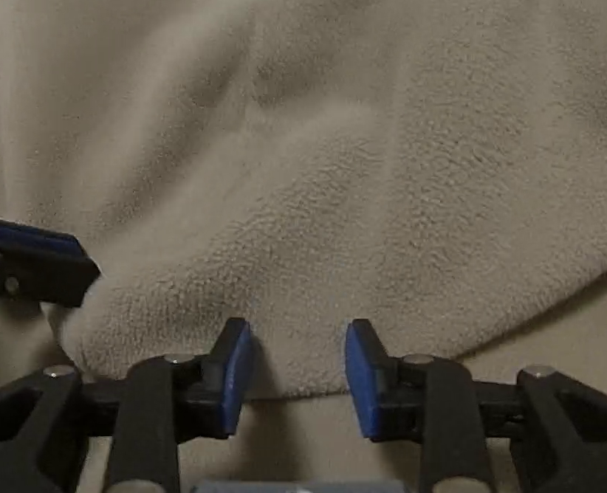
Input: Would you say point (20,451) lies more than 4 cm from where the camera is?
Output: Yes.
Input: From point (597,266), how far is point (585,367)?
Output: ~3.0 cm.
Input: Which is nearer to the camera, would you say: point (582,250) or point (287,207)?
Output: Point (582,250).
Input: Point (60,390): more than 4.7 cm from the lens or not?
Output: Yes.
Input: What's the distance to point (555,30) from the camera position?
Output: ~15.1 cm.
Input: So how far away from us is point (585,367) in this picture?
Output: ~13.9 cm.
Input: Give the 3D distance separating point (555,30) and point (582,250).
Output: ~7.2 cm.
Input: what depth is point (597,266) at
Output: ~12.9 cm.
